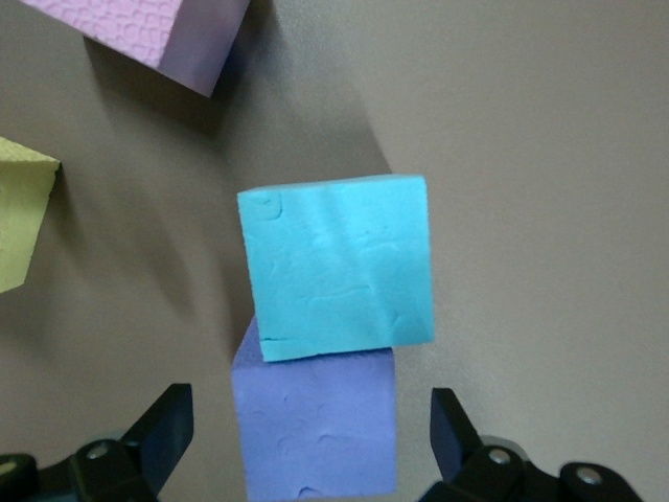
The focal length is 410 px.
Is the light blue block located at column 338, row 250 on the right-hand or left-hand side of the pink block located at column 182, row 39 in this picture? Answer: right
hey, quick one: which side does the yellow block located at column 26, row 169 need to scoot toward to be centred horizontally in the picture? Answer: right
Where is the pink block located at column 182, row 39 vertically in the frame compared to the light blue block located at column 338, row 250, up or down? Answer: up
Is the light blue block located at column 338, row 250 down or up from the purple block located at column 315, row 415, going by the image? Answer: up
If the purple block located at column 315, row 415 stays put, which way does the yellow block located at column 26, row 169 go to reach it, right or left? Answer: right
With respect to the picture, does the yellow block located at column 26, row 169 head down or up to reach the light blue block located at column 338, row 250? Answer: down
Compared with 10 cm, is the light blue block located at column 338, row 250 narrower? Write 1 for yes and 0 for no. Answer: 1
